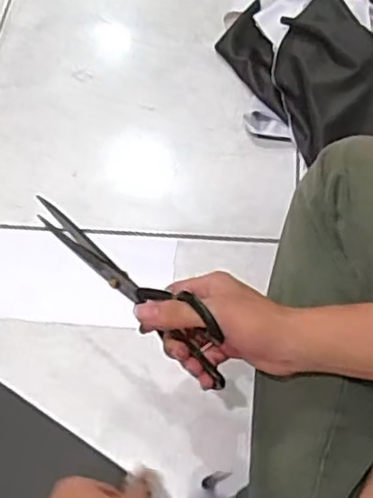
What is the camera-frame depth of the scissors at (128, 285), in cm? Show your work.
Edges: (37, 199), (224, 379)
Actual size across the view ~ 22.2 cm
Apparent size = sqrt((224 - 37)**2 + (379 - 199)**2) = 260 px
Focal length ~ 640 px
Distance = focal length * actual size / apparent size = 640 * 22.2 / 260 = 54.6 cm
